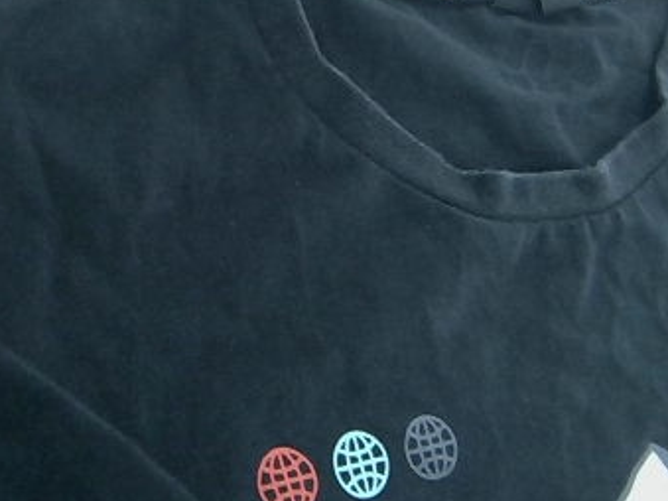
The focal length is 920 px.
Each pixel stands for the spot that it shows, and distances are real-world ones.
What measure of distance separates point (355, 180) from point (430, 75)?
0.169ft

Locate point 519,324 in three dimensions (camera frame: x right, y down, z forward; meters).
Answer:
(0.057, 0.023, 0.295)

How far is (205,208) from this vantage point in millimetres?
252

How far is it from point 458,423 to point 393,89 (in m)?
0.105

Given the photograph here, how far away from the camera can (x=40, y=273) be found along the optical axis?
0.748ft

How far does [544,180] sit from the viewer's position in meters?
0.311

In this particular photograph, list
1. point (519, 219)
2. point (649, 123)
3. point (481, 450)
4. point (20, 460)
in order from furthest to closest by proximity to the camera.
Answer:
point (649, 123), point (519, 219), point (481, 450), point (20, 460)

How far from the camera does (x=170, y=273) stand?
244mm

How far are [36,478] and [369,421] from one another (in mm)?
97

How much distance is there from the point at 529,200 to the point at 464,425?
78mm

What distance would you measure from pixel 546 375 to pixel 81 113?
0.162 m

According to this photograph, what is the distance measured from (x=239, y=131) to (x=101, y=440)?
0.325ft

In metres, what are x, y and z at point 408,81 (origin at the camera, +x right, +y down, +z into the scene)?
(0.024, -0.055, 0.299)

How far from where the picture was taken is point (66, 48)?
0.244 m

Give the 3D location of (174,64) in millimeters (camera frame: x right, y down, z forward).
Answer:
(-46, -54, 258)

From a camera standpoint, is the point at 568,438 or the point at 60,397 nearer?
the point at 60,397

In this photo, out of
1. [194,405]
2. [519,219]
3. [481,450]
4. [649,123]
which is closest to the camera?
[194,405]

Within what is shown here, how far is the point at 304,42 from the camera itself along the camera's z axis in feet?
0.904

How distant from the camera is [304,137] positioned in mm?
272

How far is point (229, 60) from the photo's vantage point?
0.873 feet

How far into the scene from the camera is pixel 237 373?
0.805 feet

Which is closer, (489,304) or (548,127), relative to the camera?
(489,304)
